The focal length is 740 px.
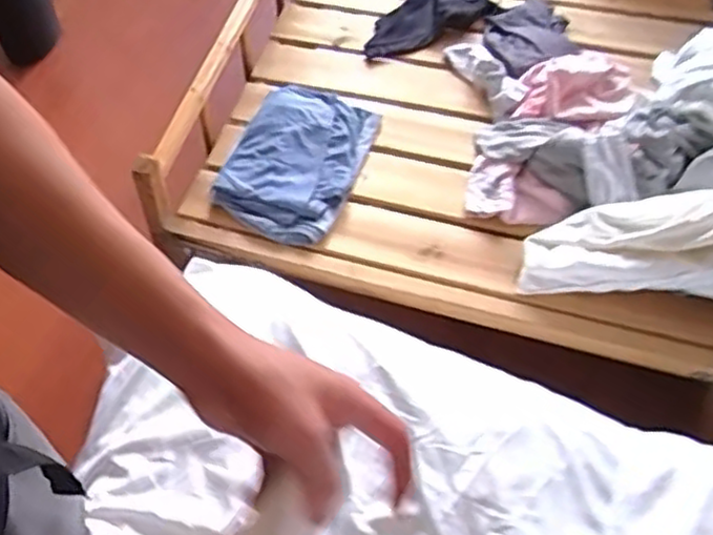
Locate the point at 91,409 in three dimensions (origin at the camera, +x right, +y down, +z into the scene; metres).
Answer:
(-0.384, 0.204, 1.049)

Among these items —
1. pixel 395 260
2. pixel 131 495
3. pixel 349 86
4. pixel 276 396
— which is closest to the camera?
pixel 276 396

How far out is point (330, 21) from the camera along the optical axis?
5.515 ft

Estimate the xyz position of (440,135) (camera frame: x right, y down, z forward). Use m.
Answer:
(0.162, -0.267, 1.505)

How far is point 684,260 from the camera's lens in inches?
48.73

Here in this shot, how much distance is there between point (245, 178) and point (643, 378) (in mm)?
748

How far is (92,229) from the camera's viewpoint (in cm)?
40.5

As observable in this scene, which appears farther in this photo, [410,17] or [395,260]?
[410,17]

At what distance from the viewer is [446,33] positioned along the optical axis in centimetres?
162.1

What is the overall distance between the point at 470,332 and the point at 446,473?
463mm

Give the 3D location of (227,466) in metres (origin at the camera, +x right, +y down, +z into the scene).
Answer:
(-0.155, 0.232, 0.881)

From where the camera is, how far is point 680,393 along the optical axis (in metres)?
1.277

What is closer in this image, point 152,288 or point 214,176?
point 152,288

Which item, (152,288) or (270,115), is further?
(270,115)

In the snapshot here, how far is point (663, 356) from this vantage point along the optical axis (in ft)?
4.173

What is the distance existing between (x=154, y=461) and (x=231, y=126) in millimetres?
814

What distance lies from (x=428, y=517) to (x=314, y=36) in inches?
44.88

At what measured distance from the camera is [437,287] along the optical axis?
1.292 metres

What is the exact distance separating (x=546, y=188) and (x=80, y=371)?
85.0 cm

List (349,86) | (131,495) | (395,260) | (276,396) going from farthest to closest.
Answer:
1. (349,86)
2. (395,260)
3. (131,495)
4. (276,396)

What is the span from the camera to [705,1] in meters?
1.761

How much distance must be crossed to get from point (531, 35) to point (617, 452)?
3.249ft

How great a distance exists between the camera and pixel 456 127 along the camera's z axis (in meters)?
1.511
